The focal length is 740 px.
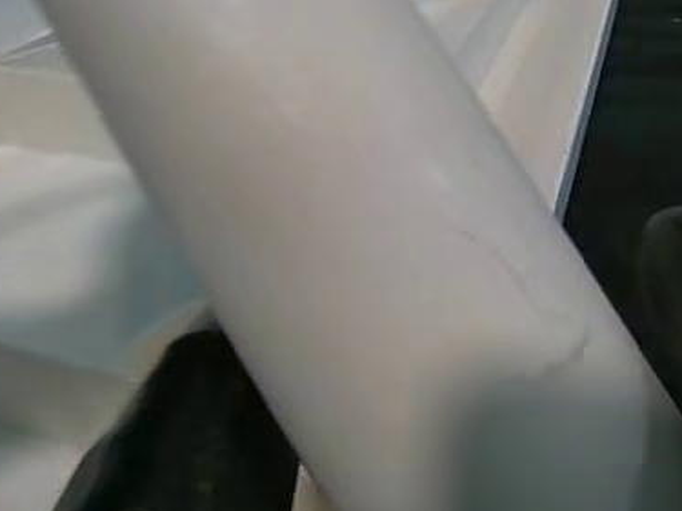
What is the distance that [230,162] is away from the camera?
0.213ft

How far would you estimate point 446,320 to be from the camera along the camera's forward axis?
0.064 metres

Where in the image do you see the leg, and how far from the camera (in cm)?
(339,182), 6.4 cm

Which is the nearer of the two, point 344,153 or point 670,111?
point 344,153

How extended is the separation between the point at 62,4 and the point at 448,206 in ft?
0.130

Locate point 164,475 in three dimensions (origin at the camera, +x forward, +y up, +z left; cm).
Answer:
(6.4, -1.8, 1.4)

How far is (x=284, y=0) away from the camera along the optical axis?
0.064 meters

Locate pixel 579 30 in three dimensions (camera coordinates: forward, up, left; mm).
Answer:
(345, 110, -117)

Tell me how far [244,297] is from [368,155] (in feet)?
0.056

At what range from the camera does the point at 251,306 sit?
0.068 m

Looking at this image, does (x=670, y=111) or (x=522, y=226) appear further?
(x=670, y=111)

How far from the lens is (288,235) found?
6.5 centimetres

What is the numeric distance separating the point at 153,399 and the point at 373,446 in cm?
2.1

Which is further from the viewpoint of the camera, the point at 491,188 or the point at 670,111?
the point at 670,111

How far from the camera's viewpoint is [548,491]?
63 mm

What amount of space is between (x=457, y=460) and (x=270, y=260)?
24 mm

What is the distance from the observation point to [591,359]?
0.068 metres

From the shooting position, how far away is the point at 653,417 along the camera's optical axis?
2.72 inches
